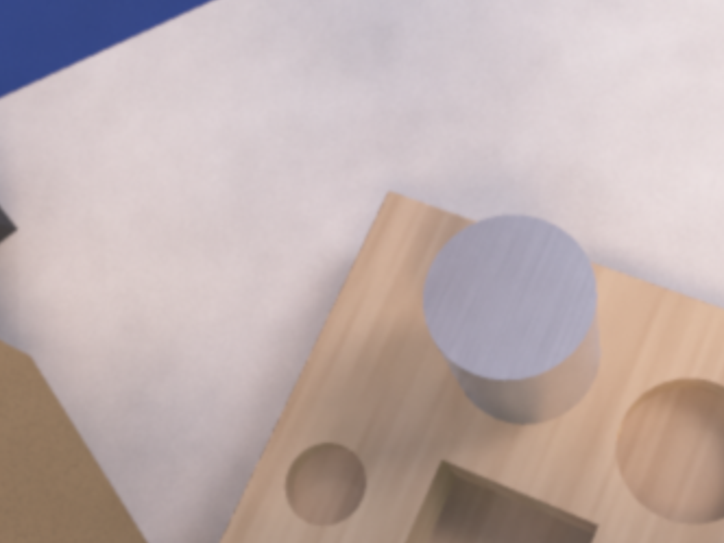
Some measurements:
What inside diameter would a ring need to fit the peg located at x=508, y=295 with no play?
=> 1.3 inches
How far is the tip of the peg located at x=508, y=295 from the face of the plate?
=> 1.5 inches
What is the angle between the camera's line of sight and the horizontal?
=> 65 degrees
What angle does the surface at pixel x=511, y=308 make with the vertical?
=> 90 degrees
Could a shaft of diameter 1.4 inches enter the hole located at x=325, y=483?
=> no
